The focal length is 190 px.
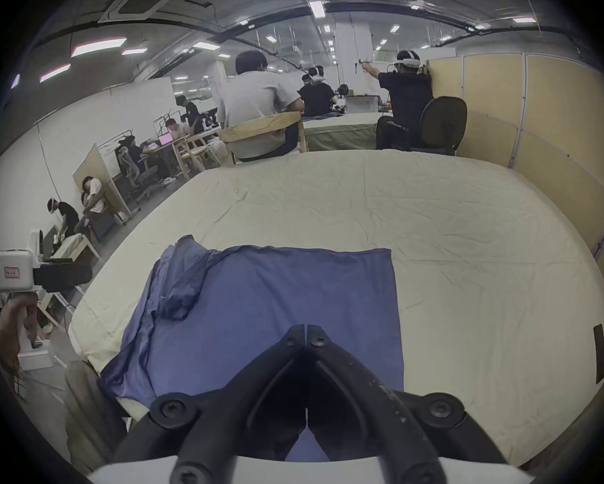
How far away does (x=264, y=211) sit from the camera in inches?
21.88

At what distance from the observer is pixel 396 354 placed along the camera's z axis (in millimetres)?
217

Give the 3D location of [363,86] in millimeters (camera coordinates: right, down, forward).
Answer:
(1756, -4615, 4341)

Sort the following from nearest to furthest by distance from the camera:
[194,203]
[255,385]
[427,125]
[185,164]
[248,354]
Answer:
[255,385] < [248,354] < [194,203] < [427,125] < [185,164]

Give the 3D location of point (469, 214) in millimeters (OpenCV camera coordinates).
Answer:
(455, -77, 394)

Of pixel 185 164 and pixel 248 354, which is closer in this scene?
pixel 248 354

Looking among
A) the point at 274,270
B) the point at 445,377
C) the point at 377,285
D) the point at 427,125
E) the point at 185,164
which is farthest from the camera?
the point at 185,164

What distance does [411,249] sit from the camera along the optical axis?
1.153 ft

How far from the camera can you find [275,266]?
15.17 inches

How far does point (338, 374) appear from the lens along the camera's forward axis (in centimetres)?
6.5

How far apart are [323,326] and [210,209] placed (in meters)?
0.578

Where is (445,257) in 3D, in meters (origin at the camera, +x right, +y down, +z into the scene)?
(0.286, 0.031, 0.317)

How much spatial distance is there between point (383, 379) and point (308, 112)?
3.015m

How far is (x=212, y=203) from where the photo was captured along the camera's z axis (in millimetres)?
678

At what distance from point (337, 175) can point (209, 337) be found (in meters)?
0.628

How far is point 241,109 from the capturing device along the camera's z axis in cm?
90.1

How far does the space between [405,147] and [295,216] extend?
120.7 cm

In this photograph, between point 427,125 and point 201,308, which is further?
point 427,125

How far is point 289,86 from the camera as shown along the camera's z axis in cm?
95.8

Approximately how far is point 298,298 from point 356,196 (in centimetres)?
35.1

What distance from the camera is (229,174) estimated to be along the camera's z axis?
0.925m

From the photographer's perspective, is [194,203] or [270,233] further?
[194,203]

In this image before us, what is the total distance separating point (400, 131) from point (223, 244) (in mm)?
1400
